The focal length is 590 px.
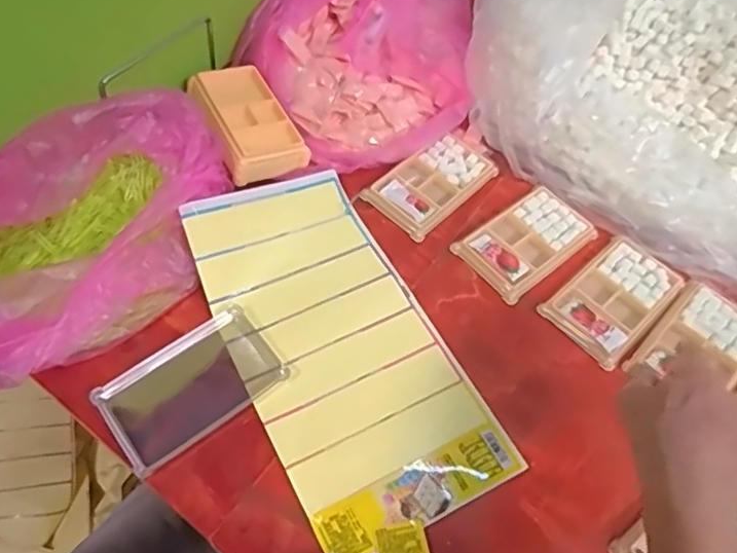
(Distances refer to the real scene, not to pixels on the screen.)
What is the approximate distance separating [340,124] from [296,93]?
61 mm

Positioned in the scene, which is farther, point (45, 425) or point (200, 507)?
point (45, 425)

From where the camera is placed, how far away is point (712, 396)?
38.9 cm

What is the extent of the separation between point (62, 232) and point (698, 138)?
65.9 centimetres

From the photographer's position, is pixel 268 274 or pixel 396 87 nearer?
pixel 268 274

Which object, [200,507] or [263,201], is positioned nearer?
[200,507]

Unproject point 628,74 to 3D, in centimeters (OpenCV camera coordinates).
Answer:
(27.8, -21.9, 67.2)

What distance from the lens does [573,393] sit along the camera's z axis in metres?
0.535

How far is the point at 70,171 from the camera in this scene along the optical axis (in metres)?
0.544

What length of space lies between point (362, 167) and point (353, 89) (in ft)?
0.376

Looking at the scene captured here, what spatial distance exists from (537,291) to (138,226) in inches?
14.79

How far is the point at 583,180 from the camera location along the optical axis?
654 mm

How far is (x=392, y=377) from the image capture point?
51.9 centimetres

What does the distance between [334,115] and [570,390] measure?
36.8 cm

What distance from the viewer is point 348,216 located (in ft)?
1.982

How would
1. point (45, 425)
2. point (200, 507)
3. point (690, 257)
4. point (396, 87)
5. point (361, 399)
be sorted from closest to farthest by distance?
point (200, 507), point (361, 399), point (690, 257), point (396, 87), point (45, 425)

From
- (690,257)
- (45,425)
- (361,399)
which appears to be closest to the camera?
(361,399)

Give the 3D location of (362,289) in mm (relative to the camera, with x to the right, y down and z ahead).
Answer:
(-8, 12, 563)

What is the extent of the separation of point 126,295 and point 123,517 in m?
0.268

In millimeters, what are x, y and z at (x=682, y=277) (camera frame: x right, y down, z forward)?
(303, 0, 614)

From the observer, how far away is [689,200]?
63.2 centimetres

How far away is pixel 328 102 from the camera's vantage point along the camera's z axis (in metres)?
0.662

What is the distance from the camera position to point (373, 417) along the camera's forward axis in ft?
1.633
